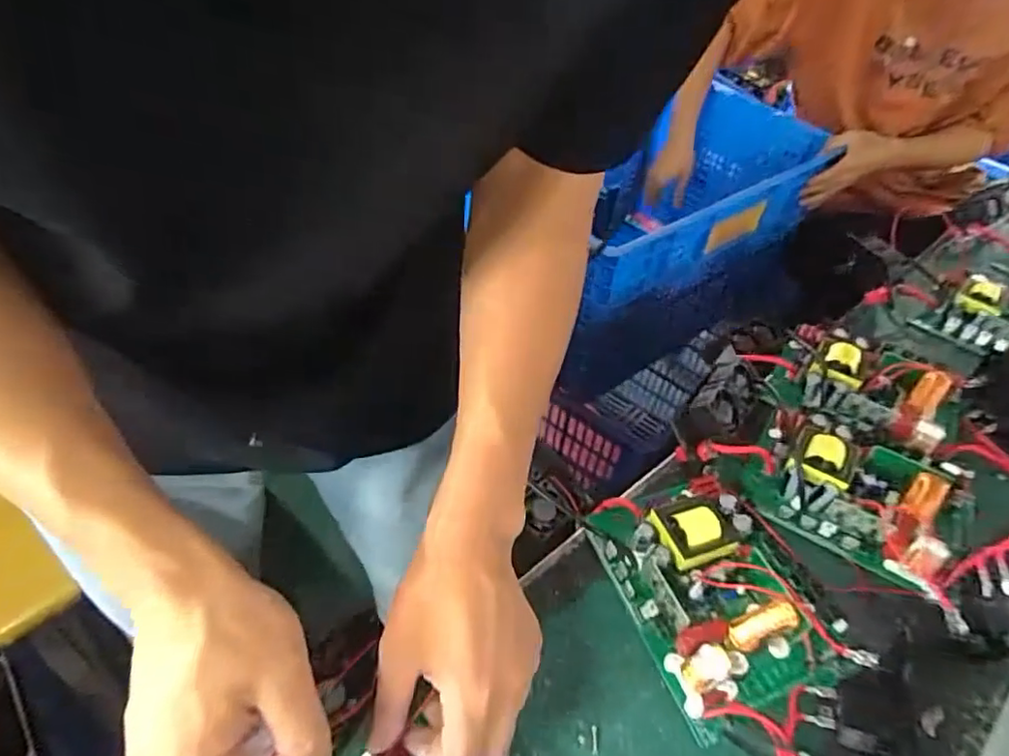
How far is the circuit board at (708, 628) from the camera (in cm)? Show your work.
Opposite edges: (662, 490), (785, 712)
Actual size: about 17.6 cm
Apparent size = sqrt((785 - 662)^2 + (712 - 490)^2) = 254 px
Focal length: about 590 px
Distance from the camera = focal length * actual size / apparent size = 590 * 17.6 / 254 = 40.9 cm
